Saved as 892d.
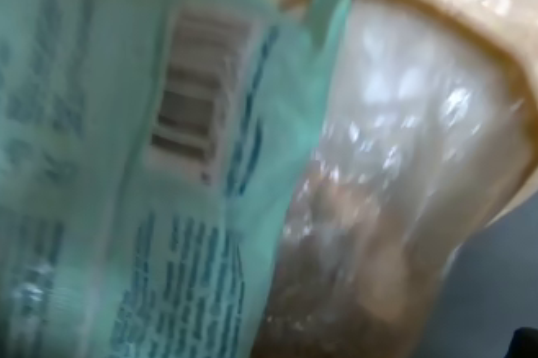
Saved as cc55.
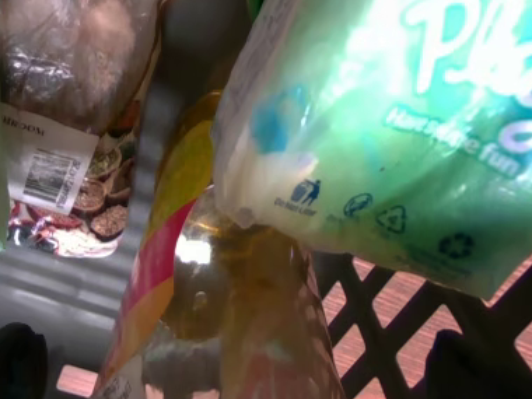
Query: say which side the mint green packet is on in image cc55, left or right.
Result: Right.
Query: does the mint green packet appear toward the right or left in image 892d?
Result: Left.
